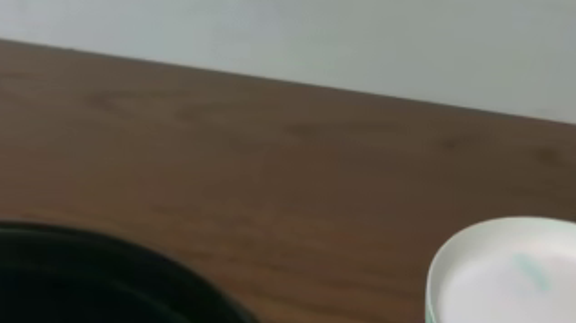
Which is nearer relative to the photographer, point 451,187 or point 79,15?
point 451,187

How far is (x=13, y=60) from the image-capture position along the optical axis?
64.5 cm

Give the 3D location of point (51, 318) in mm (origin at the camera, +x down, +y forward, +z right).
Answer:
(83, 331, -121)

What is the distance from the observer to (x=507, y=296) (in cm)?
33.2

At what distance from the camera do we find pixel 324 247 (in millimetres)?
391

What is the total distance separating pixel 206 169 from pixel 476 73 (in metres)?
0.283

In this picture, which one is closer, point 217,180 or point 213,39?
point 217,180

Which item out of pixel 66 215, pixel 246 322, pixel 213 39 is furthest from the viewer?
pixel 213 39

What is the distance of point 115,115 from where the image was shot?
548mm

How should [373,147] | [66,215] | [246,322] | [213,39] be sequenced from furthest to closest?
[213,39], [373,147], [66,215], [246,322]

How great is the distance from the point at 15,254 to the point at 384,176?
25.8 centimetres

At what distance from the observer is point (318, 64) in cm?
60.7

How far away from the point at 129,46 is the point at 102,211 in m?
0.285

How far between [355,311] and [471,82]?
0.323 m

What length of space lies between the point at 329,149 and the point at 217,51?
0.195 metres

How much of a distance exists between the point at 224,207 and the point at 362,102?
22.3cm

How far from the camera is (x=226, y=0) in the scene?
60.4 cm

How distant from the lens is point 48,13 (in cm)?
66.7

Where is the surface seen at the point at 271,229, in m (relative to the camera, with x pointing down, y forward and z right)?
(0.046, 0.408, -0.009)

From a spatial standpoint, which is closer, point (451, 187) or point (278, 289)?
point (278, 289)

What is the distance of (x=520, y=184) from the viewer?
46.5 cm

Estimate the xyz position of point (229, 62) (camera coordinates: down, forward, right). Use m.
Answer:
(-0.102, 0.633, -0.057)

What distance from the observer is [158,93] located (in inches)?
23.21
